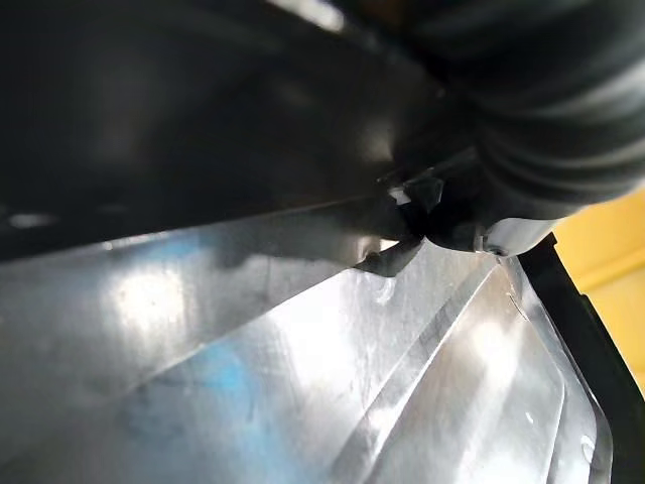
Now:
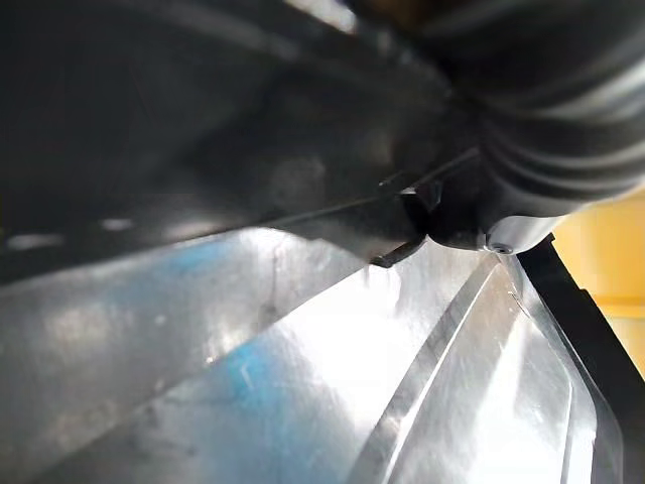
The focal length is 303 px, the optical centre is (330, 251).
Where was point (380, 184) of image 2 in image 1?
on the gripper
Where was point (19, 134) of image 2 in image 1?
on the gripper
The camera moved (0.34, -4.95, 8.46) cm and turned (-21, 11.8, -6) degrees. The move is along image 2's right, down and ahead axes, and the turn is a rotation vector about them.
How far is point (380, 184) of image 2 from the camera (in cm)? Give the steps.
Same point in image 1: it moves with the camera, so can't triangulate
Estimated depth: about 7.0 cm
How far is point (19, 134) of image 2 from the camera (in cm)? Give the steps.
Same point in image 1: it moves with the camera, so can't triangulate
Estimated depth: about 3.0 cm
